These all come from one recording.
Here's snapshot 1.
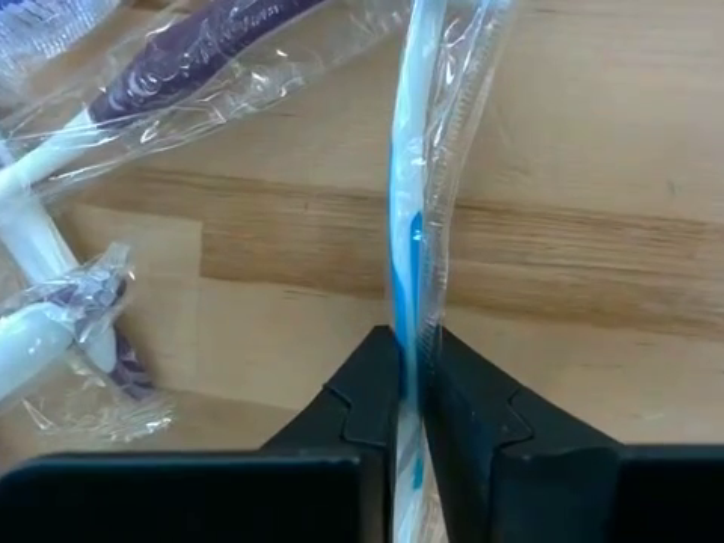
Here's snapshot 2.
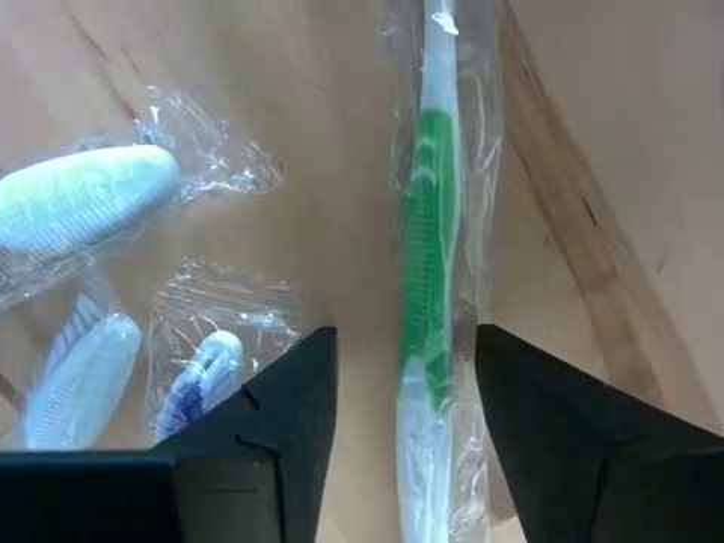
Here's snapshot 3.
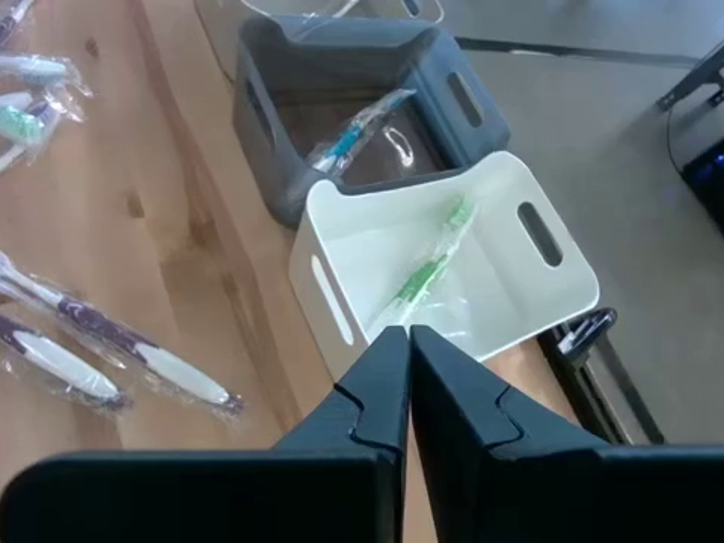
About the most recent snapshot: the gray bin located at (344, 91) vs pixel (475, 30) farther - pixel (475, 30)
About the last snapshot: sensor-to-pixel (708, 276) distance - 202 cm
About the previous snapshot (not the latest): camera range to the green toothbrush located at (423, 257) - 9 cm
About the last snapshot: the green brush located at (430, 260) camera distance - 40 cm
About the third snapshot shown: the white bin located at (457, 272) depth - 41 cm
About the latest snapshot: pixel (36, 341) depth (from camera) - 27 cm
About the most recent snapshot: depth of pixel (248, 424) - 30 cm
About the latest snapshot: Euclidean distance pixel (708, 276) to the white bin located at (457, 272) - 211 cm
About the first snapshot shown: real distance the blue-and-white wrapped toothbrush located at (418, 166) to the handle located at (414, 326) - 3 cm
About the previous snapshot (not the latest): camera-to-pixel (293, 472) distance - 7 cm
